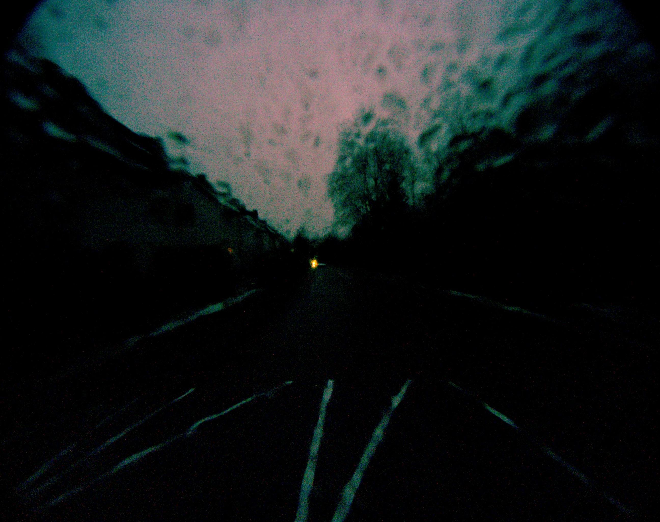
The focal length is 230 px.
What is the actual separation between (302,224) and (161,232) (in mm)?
38301

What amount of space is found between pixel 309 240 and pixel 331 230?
607 inches

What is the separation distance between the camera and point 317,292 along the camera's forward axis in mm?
12309

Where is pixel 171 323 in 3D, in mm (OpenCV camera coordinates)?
(-3907, 1472, 5675)

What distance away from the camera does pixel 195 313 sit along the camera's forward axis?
7.00 m

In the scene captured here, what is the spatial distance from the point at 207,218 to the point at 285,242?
69.3 feet

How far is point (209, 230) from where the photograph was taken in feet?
49.4

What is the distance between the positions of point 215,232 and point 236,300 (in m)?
7.97

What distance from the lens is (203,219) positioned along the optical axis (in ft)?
49.2

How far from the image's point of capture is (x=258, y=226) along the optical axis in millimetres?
23585

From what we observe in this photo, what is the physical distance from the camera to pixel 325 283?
17.1m

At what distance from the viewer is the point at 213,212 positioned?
590 inches

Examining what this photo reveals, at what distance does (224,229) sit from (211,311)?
9.43 metres

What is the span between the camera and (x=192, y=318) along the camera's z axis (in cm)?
630

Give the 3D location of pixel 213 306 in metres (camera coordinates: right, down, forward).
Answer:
(-4.03, 1.47, 7.92)

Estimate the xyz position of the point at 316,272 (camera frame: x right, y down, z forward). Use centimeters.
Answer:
(-212, 131, 3351)

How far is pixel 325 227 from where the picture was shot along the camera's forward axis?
36.8 m
